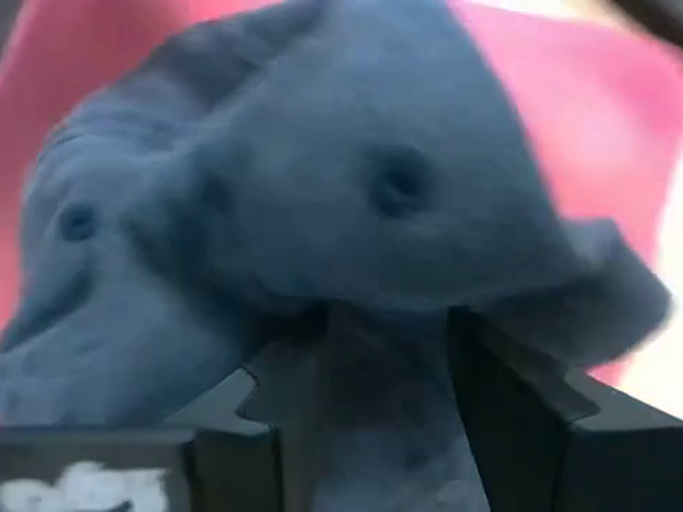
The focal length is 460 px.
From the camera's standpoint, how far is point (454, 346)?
100 mm

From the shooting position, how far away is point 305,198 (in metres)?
0.08

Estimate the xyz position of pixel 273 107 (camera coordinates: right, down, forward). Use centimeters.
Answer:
(-1.2, -2.7, 8.5)

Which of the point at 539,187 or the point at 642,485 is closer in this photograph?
the point at 642,485

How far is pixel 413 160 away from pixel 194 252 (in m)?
0.05

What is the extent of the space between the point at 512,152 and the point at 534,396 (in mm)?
40

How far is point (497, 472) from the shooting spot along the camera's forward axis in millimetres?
80

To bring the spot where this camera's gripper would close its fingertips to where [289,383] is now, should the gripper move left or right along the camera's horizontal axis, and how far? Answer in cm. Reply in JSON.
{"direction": "left", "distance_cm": 2.1}

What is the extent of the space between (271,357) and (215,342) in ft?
0.07

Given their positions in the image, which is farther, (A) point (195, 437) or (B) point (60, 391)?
(B) point (60, 391)

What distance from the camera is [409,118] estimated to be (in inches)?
3.09

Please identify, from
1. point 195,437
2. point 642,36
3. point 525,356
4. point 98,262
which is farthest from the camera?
point 642,36

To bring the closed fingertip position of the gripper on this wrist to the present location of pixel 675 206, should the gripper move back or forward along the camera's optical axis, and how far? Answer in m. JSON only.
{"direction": "forward", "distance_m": 0.060}

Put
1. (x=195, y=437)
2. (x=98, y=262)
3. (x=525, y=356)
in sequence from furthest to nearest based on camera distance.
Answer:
(x=98, y=262)
(x=525, y=356)
(x=195, y=437)

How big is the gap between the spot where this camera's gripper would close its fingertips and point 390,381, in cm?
1.4

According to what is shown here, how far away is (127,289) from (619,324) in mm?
106

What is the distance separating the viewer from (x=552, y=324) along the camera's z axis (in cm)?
10.0

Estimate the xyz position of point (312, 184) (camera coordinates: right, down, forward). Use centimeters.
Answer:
(-0.5, -1.3, 8.3)

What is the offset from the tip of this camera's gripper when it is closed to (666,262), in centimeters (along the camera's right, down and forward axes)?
(10.7, -1.6, 5.8)

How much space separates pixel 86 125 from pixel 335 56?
74 mm

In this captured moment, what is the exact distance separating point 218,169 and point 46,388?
5.9 cm

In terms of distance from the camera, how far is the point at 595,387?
6.7 centimetres

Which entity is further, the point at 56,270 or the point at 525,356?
the point at 56,270

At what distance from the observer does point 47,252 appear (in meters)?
0.11

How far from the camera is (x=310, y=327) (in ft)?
0.30

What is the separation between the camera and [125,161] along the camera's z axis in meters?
0.11

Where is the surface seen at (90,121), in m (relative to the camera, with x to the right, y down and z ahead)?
(-0.065, -0.035, 0.121)
